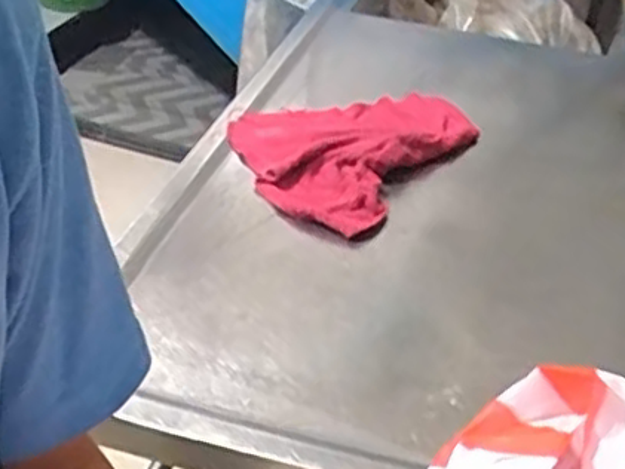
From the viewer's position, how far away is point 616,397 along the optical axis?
1.415 ft

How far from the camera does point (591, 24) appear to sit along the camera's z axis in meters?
1.531

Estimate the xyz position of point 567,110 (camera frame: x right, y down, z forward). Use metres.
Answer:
(0.337, -0.164, 1.153)

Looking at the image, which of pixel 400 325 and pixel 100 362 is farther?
pixel 400 325

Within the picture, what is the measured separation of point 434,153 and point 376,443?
0.414 m

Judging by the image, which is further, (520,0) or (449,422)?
(520,0)

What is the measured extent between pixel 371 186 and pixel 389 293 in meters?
0.148

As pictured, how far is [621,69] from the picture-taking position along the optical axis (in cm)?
123.9

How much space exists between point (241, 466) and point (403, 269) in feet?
0.929

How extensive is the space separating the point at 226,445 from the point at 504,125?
664 millimetres

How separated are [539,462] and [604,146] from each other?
2.521ft

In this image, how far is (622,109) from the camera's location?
1126 millimetres

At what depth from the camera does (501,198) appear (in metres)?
1.001

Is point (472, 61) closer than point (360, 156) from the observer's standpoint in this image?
No

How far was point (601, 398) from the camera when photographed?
43.0cm

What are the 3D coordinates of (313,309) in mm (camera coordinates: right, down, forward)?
(1, 67, 781)

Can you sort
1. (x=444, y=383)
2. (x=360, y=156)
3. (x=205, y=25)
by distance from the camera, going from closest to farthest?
(x=444, y=383) < (x=360, y=156) < (x=205, y=25)

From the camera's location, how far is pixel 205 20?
2243 millimetres

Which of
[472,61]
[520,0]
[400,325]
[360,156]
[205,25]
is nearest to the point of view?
[400,325]

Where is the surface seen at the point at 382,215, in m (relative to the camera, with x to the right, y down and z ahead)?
(0.071, -0.019, 0.890)

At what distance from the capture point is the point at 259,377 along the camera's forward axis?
0.699m

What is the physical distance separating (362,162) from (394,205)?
57mm

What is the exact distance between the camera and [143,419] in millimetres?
648
